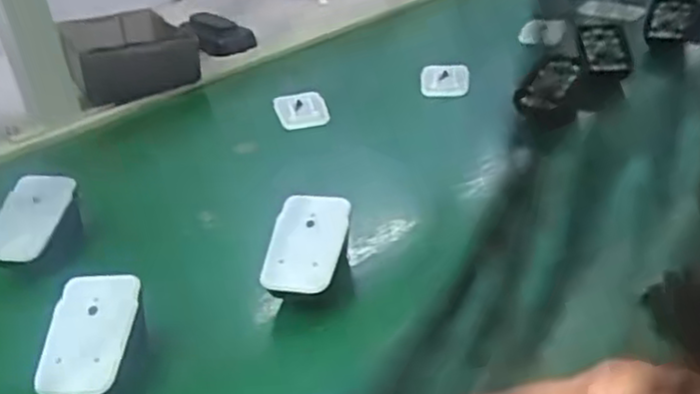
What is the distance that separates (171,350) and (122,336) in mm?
57

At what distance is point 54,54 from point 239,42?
19.6cm

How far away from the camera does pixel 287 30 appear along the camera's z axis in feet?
2.91

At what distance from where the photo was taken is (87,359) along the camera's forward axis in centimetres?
36.9

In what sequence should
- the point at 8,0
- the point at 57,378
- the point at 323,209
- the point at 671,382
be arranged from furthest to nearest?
the point at 8,0 → the point at 323,209 → the point at 57,378 → the point at 671,382

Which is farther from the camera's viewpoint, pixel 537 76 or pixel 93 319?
pixel 537 76

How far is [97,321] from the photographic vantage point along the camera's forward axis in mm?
383

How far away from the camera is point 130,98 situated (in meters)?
0.69

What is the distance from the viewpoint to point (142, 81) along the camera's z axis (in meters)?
0.69

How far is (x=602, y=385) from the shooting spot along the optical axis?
0.729 ft

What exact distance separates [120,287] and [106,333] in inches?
1.07

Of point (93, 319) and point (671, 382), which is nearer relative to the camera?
point (671, 382)

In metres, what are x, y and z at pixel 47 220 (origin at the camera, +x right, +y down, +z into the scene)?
(-0.195, 0.015, 0.473)

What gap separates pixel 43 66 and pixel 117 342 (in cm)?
36.1

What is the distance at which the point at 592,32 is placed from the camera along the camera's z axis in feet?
2.20

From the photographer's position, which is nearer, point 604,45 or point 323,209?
point 323,209

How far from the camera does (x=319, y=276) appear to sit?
0.41 m

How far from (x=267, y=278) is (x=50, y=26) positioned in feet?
1.16

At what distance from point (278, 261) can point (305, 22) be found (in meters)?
0.53

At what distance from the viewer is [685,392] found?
0.21m

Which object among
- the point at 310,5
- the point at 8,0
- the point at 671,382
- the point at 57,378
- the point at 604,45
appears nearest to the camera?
the point at 671,382

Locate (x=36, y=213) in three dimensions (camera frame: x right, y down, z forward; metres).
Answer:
(-0.204, 0.011, 0.477)

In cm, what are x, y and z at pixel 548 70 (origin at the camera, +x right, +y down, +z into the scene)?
(16.6, -10.6, 61.1)
